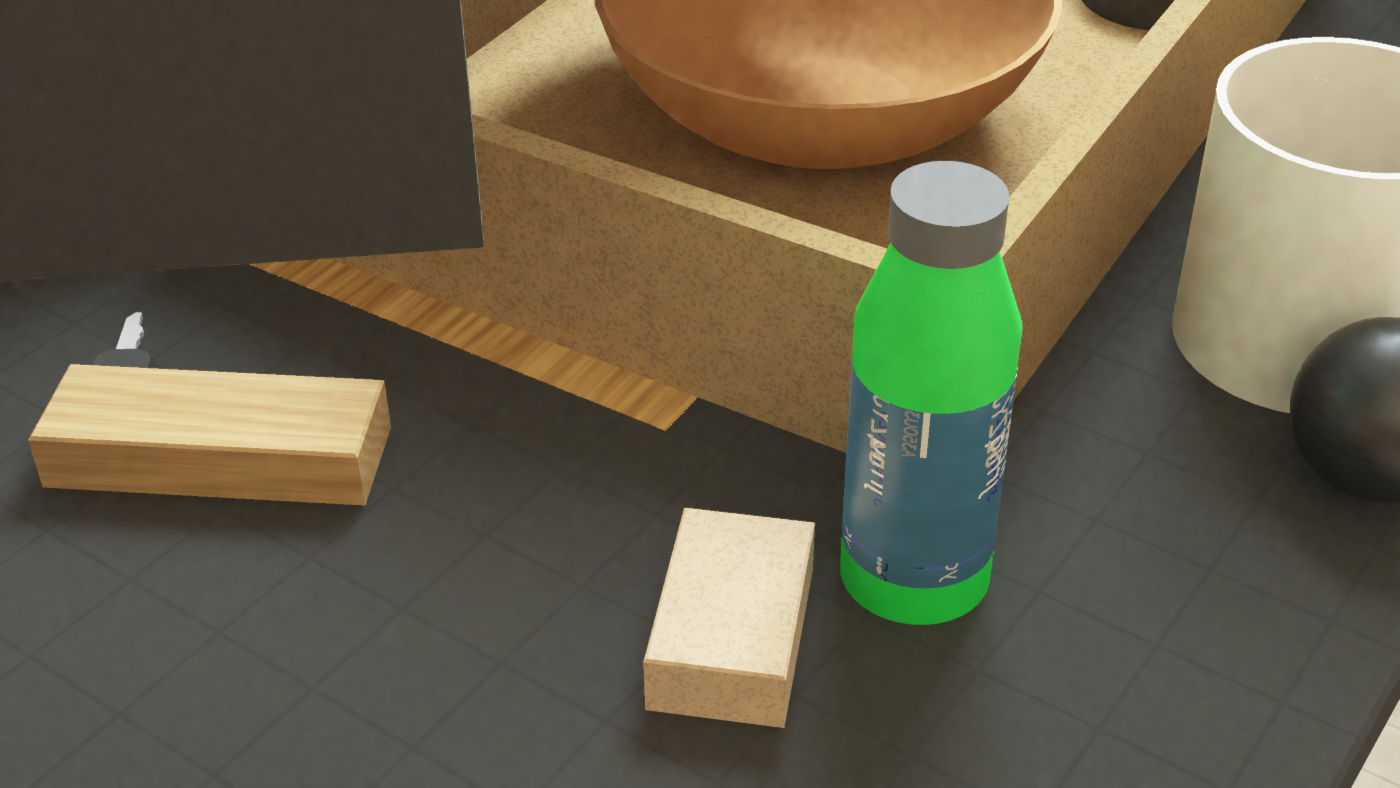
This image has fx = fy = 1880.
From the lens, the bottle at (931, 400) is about 494 millimetres away.
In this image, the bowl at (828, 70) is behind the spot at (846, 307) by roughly 209 millimetres.
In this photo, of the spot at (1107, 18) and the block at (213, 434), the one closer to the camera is the block at (213, 434).
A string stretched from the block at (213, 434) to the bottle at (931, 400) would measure 229 millimetres.
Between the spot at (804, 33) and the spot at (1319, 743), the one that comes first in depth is the spot at (1319, 743).
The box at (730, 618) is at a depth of 522 millimetres.
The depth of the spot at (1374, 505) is 586 millimetres.
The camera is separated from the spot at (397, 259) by 671 millimetres.
